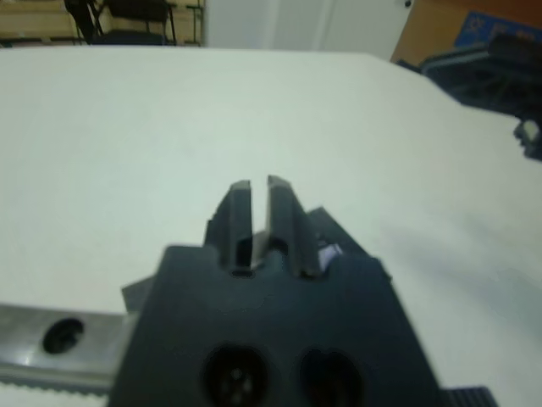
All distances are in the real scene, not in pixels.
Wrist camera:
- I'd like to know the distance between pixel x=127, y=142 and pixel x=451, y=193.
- About 12.9 inches, straight-line.
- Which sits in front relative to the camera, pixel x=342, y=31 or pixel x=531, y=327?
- Closer: pixel x=531, y=327
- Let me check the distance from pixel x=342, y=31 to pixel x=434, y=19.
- 43.9 inches or so.
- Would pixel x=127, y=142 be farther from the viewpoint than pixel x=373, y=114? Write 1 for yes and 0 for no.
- 0
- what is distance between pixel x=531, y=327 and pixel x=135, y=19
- Somewhere around 108.3 inches.
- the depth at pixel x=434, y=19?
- Close to 53.6 inches.
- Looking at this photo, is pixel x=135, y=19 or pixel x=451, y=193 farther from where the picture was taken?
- The more distant is pixel x=135, y=19.
